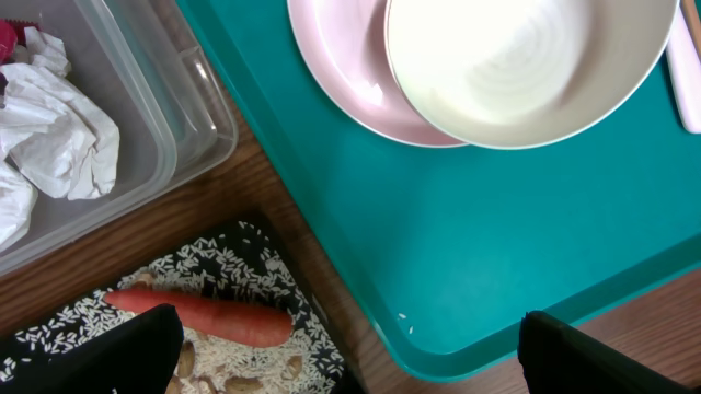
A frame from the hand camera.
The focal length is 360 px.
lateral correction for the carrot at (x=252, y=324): left by 0.068 metres
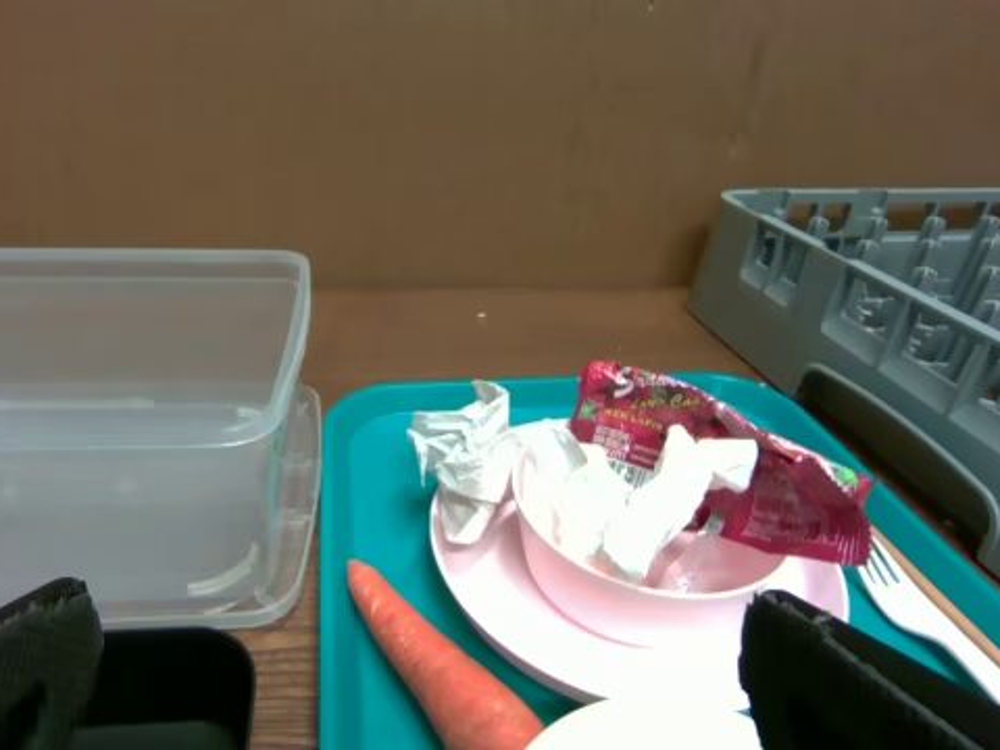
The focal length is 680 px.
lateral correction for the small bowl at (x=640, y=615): right by 0.082 metres
